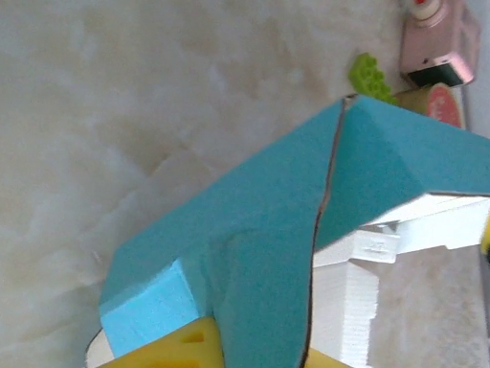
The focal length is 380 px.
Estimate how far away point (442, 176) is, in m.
0.086
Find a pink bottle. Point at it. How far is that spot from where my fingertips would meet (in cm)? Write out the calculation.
Where the fingertips would meet: at (224, 339), depth ≈ 9.4 cm
Pink bottle: at (441, 37), depth ≈ 36.4 cm
Ahead = object depth − fingertip depth = 36.4 − 9.4 = 27.0 cm
Right of the fingertips ≈ 21.5 cm
Down from the fingertips ≈ -19.4 cm
Straight-line distance = √(ahead² + right² + down²) = √(27.0² + 21.5² + (-19.4)²) = 39.6 cm
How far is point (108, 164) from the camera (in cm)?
19.1
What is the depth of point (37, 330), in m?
0.169
